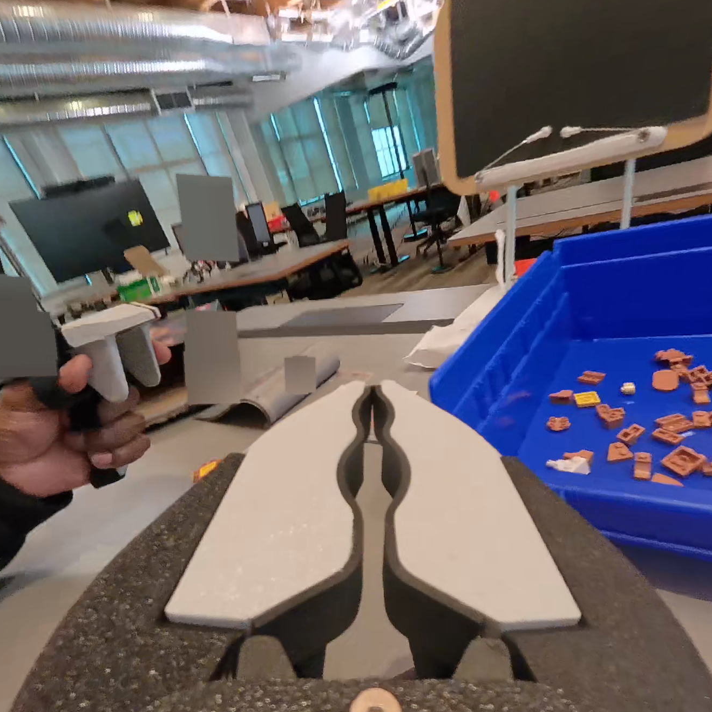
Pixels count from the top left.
Operator: Which is farther from the spot the photo was taken from, the point at (273, 273) or the point at (163, 666)?
Robot: That's the point at (273, 273).
Operator: For this image, is the camera closer to the point at (39, 80) or not, when compared with the point at (275, 608)? True or false?
Robot: False
Operator: Tell me how far it is between the point at (275, 608) and the point at (273, 273).
Robot: Straight line: 269 cm.
